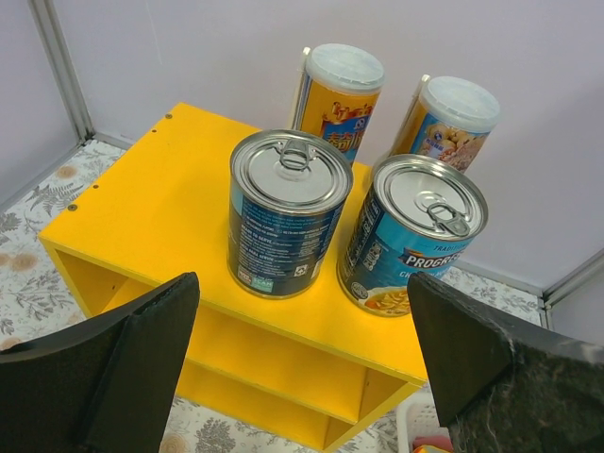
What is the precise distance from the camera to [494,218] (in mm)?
760

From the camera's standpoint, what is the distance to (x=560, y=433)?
6.3cm

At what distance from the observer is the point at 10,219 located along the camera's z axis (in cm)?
70.6

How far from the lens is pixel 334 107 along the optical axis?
0.298m

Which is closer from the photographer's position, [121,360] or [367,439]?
[121,360]

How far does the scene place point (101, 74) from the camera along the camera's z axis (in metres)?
0.784

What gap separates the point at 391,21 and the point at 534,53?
214 mm

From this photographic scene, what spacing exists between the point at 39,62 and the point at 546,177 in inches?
39.68

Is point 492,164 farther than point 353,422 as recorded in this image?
Yes

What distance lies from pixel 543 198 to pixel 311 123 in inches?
23.07

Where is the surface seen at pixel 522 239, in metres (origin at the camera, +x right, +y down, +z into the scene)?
(0.460, 0.018, 0.778)

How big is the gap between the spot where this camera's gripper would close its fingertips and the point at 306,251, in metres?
0.119

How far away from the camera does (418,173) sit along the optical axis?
0.284m

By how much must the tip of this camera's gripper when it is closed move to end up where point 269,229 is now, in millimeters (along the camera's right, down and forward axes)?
(-23, -19, 98)

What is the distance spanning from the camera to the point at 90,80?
0.805 metres

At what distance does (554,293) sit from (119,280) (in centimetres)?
89.2

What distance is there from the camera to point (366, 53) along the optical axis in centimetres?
31.5

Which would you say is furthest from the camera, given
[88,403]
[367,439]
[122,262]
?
[367,439]

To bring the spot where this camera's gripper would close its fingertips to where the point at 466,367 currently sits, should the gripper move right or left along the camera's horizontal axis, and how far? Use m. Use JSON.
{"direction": "right", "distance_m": 0.042}

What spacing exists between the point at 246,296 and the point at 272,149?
0.124 metres

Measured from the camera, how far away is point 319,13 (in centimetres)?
57.7

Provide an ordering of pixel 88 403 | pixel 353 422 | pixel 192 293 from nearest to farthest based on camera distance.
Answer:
pixel 88 403 < pixel 192 293 < pixel 353 422

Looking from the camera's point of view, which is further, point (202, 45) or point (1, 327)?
point (202, 45)

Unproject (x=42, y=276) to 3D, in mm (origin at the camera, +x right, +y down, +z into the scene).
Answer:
(-464, 82, 645)

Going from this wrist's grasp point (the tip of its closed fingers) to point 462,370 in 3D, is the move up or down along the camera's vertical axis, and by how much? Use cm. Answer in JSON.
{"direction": "down", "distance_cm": 1.8}

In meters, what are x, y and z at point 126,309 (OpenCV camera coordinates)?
(-0.050, 0.022, 0.102)

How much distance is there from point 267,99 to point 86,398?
702mm
